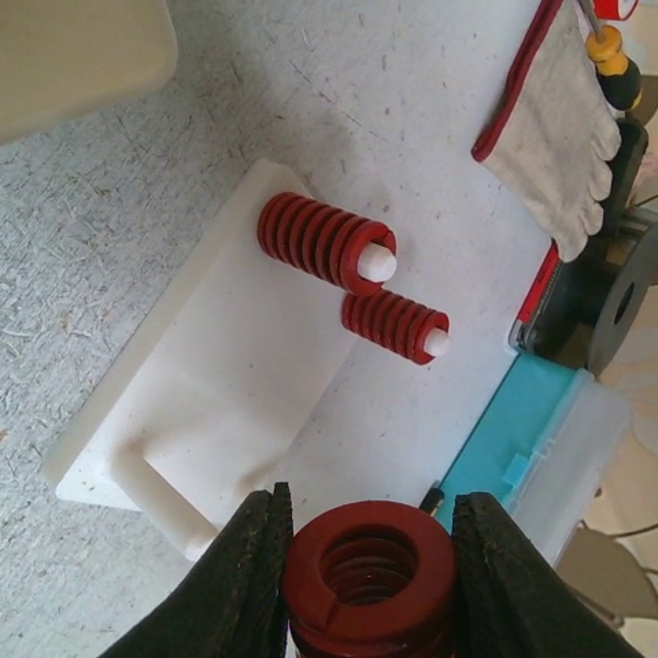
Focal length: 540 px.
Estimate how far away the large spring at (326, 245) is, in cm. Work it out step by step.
Real span ≈ 2.7 cm
Opposite edges: (316, 276), (339, 210)
Apparent span = √((339 − 316)² + (276 − 210)²) = 70 px
Distance = focal length × real span ÷ apparent span = 540 × 2.7 ÷ 70 = 20.8 cm
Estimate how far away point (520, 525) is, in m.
0.54
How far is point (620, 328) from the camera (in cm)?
68.6
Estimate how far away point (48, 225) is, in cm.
17.8
